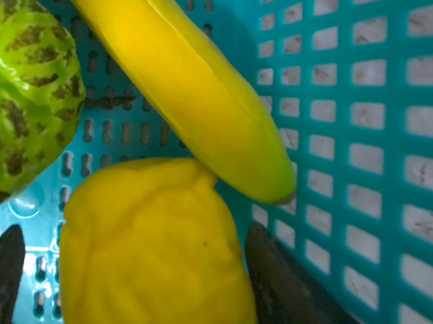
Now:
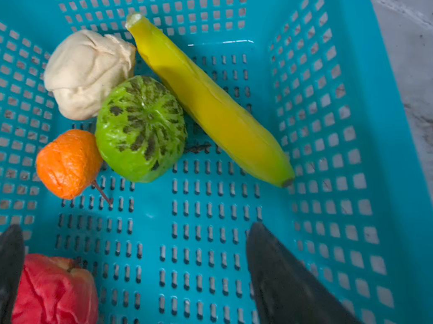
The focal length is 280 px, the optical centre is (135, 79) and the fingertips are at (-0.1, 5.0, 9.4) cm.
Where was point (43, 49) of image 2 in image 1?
out of view
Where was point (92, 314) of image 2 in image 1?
out of view
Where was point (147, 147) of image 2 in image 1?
out of view
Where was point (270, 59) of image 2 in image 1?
out of view
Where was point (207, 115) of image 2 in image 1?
[134, 46]
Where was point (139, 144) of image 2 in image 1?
out of view
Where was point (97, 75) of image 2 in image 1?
out of view
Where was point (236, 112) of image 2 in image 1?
[194, 45]
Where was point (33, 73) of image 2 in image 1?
out of view
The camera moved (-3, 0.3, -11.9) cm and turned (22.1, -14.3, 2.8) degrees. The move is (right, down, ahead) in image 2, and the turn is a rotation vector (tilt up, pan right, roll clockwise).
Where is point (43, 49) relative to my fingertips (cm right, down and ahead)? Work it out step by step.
Match in image 1: out of view, so can't triangulate
Depth by eye ≈ 27.3 cm
Right of the camera ≈ -9.0 cm
Down from the camera ≈ -2.7 cm
From the fingertips = (right, down, depth) - fingertips = (-9.0, -2.7, 27.3) - (-0.1, 5.0, 9.4) = (-8.9, -7.7, 17.9) cm
Would closing now pinch that exact spot? no
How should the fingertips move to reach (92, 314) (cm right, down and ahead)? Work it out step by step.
Match in image 1: out of view, so can't triangulate
Depth by eye ≈ 18.6 cm
Right of the camera ≈ -2.9 cm
Down from the camera ≈ 14.7 cm
From the fingertips = (right, down, depth) - fingertips = (-2.9, 14.7, 18.6) - (-0.1, 5.0, 9.4) = (-2.8, 9.7, 9.2) cm
Would closing now pinch that exact spot? no
